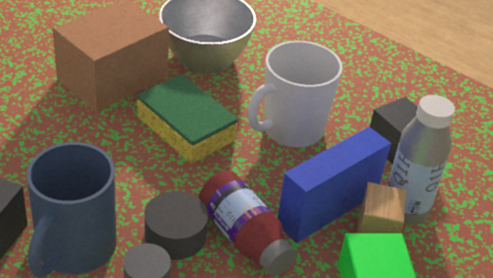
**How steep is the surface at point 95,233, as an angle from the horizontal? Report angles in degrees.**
90

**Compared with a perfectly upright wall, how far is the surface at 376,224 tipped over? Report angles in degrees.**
0

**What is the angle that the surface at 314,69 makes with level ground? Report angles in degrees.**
86

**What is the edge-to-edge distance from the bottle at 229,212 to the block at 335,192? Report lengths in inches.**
0.5

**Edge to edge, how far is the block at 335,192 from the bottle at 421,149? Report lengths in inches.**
0.3

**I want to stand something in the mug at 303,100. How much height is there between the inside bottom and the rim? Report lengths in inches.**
3.3

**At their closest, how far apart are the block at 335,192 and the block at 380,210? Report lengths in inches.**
0.4

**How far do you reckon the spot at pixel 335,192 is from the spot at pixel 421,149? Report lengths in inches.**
3.4

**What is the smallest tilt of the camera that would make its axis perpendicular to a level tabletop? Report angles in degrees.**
48

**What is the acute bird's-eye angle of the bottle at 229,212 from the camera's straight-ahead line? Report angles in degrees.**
39

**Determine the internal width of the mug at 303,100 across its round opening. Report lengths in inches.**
2.9

